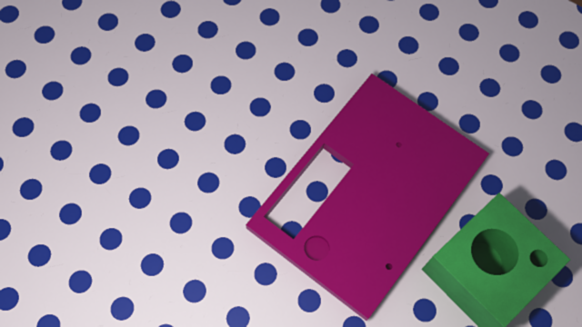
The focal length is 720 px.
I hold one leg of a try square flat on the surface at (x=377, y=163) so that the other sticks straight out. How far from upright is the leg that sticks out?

0 deg

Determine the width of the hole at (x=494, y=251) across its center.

4 cm

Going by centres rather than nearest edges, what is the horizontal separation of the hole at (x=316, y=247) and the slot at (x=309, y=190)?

6 cm

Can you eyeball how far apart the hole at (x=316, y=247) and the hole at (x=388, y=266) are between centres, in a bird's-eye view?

7 cm

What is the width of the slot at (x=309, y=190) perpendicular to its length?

4 cm

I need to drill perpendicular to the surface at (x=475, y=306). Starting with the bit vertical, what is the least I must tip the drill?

90 deg

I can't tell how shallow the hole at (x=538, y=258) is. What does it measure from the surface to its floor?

3 cm

